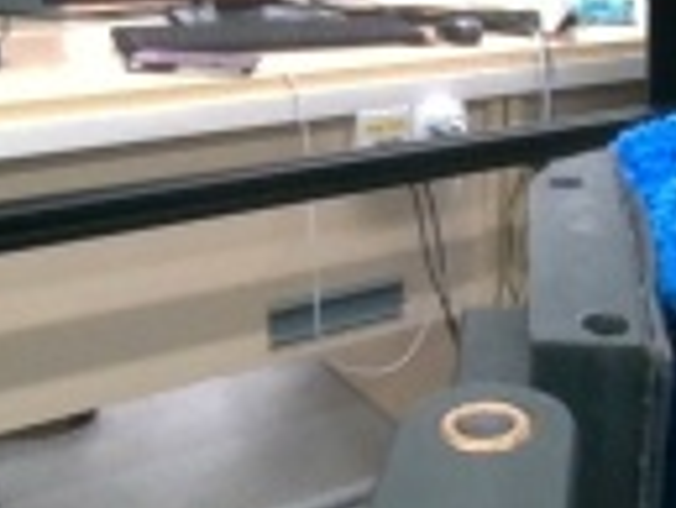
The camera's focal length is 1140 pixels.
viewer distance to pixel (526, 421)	70 millimeters.
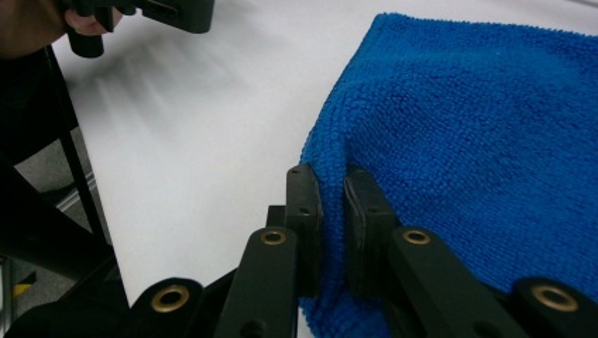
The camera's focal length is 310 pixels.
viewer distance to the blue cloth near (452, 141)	112 millimeters.
